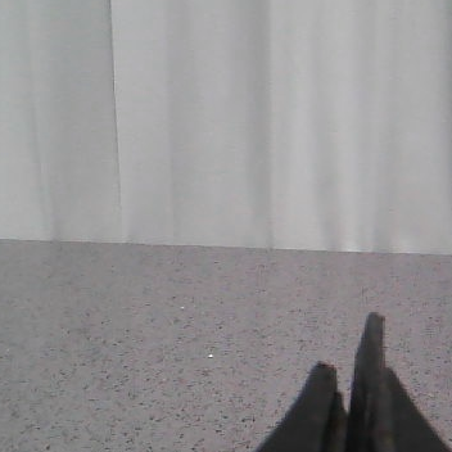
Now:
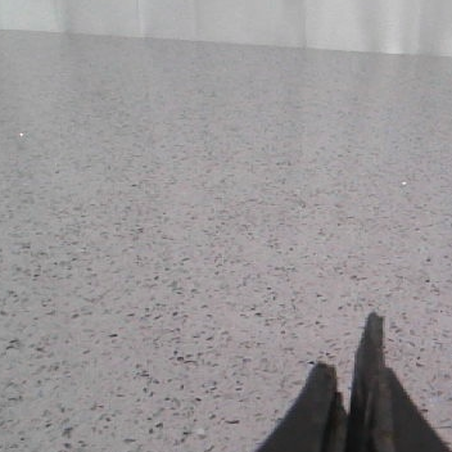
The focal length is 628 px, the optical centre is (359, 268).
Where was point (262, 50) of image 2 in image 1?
[233, 255]
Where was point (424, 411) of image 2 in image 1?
out of view
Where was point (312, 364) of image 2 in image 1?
out of view
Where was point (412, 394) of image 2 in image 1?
out of view
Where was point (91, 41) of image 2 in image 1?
[77, 252]
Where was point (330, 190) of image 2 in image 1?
hidden
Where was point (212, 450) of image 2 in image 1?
out of view
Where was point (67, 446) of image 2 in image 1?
out of view
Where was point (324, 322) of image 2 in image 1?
out of view
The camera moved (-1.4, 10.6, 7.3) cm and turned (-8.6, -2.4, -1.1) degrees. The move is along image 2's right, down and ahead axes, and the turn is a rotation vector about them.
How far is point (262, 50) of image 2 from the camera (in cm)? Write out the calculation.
In image 1: (233, 255)
Lens distortion: small
Without the rotation = (233, 255) rotated by (8.6, 2.4, 1.1) degrees = (260, 158)
Parallax in y = 158 - 50 = 108 px
Pixels from centre = 158 - 268 = -110 px
Depth = (focal length * move down - pixels from centre * move ahead) / parallax = (628 * 10.6 - (-110) * 7.3) / 108 = (6656.8 - (-803)) / 108 = 7459.8 / 108 = 69.1 cm
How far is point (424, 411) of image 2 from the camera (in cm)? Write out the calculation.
In image 1: out of view, so can't triangulate
Estimated depth ~ 21.0 cm
